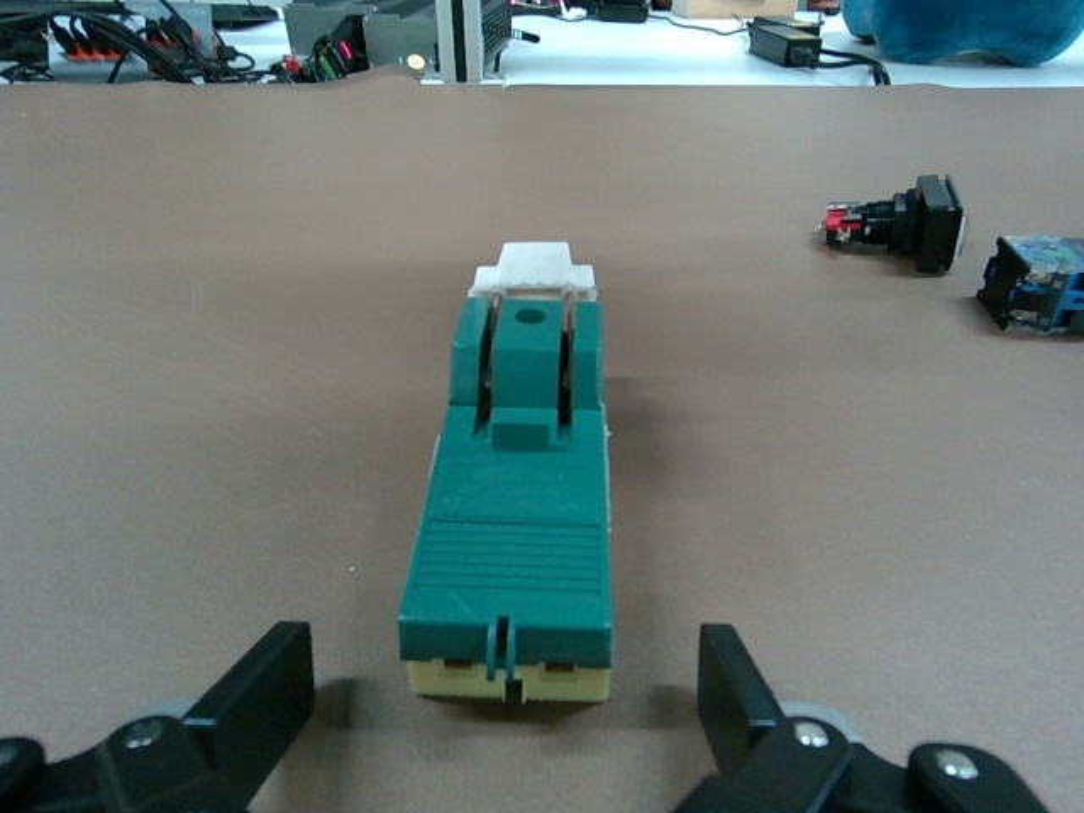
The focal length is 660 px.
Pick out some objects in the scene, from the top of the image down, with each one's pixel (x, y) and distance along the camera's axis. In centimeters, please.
1. blue electrical component: [1035, 283], 27.1 cm
2. blue electrical component: [507, 595], 13.7 cm

